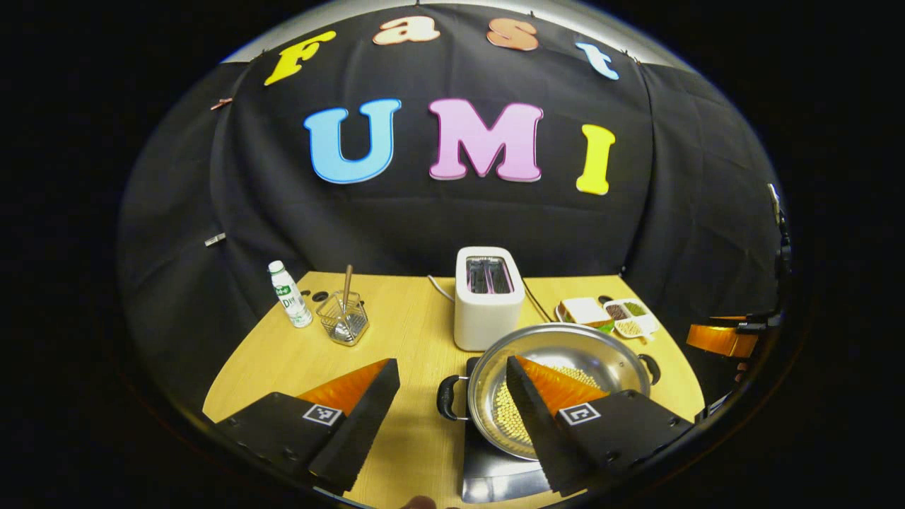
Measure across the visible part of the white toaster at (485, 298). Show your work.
True size: about 11.4 cm
Edge pixels: (455, 298), (523, 300)
Apparent size = sqrt((523 - 455)^2 + (300 - 298)^2) = 68 px
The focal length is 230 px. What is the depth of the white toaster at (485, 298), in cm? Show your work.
Distance = focal length * true size / apparent size = 230 * 11.4 / 68 = 38.6 cm
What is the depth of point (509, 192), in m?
0.70
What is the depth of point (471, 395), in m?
0.22
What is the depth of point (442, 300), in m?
0.61
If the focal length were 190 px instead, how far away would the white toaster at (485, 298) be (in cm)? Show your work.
Distance = focal length * true size / apparent size = 190 * 11.4 / 68 = 31.9 cm
